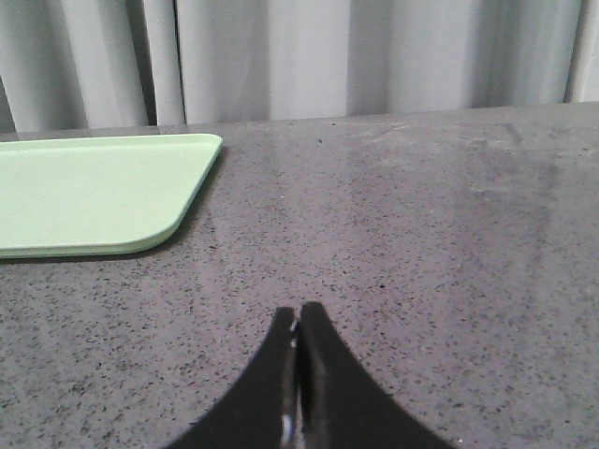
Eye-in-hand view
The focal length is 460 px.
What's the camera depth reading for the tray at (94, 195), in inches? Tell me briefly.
About 16.5 inches from the camera.

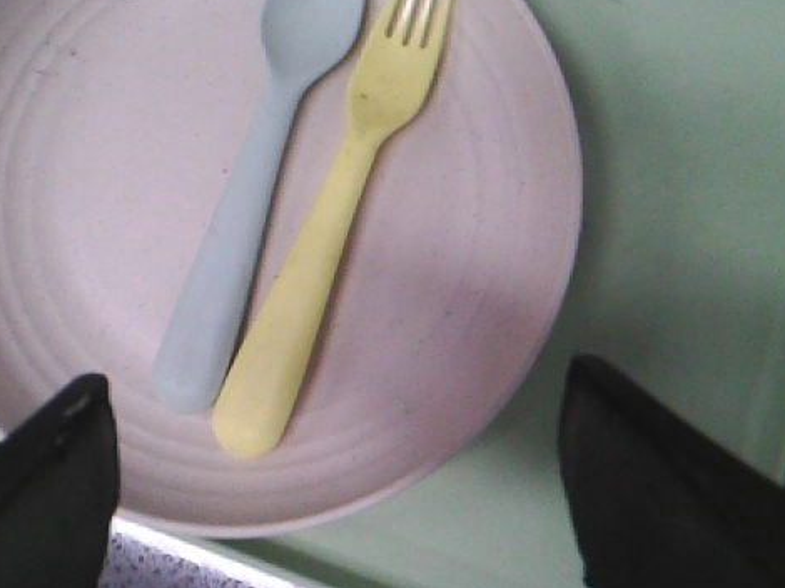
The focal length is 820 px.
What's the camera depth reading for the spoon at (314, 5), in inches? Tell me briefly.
About 10.6 inches from the camera.

